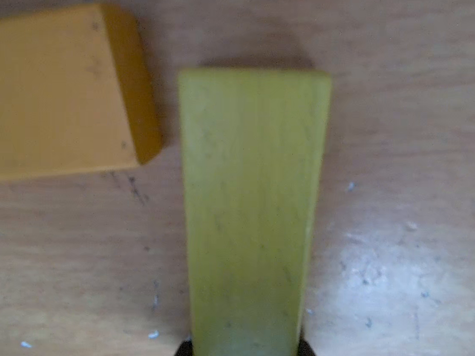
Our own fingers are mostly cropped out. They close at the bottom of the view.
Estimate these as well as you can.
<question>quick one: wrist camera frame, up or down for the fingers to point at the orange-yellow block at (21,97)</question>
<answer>Up.</answer>
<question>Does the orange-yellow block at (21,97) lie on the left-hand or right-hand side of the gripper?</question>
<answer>Left.</answer>
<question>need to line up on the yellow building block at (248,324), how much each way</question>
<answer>Right 2 mm, then up 25 mm.</answer>
